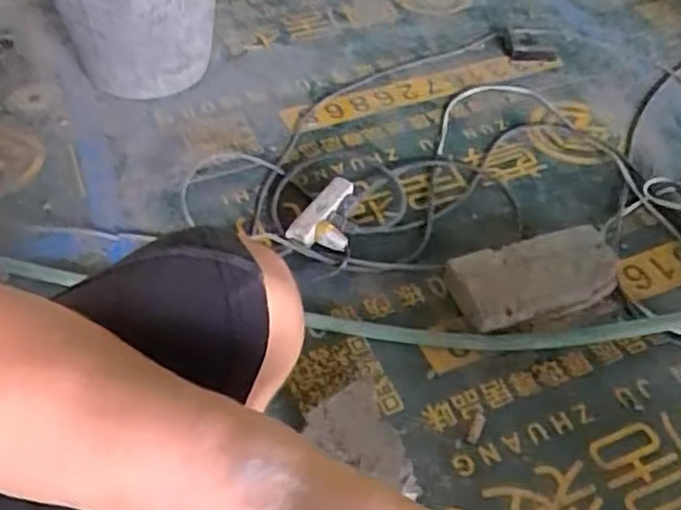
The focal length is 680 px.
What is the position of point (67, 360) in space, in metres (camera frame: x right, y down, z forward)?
(-0.126, 0.049, 0.311)

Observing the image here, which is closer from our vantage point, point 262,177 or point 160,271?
point 160,271

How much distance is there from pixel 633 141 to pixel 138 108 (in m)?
0.834

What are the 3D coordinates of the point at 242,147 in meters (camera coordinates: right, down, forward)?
(-0.155, -0.171, 1.069)

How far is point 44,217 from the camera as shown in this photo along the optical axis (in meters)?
0.971

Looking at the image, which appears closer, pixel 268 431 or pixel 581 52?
pixel 268 431

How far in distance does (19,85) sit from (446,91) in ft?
2.412

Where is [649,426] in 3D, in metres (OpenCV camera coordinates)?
(0.353, 0.196, 0.814)

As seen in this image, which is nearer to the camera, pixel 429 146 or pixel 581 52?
pixel 429 146

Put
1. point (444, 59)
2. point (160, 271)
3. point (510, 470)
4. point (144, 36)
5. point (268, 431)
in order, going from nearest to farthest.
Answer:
1. point (268, 431)
2. point (160, 271)
3. point (510, 470)
4. point (144, 36)
5. point (444, 59)

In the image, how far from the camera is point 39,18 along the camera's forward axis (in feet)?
4.008

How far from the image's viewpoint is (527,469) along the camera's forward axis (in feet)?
2.582

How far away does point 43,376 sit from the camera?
0.305 metres

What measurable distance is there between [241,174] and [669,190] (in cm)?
64.9

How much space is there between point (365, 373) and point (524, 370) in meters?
0.194

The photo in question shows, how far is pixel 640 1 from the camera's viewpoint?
1.311 metres

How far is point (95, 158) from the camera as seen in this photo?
3.480 feet

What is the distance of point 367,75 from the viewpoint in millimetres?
1216

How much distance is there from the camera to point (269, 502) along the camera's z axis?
0.275 m

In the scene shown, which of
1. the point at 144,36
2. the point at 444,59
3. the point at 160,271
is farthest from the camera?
the point at 444,59

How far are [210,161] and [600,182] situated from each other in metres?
0.606

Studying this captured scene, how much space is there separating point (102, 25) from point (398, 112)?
497 mm

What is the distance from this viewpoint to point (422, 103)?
1.178 metres
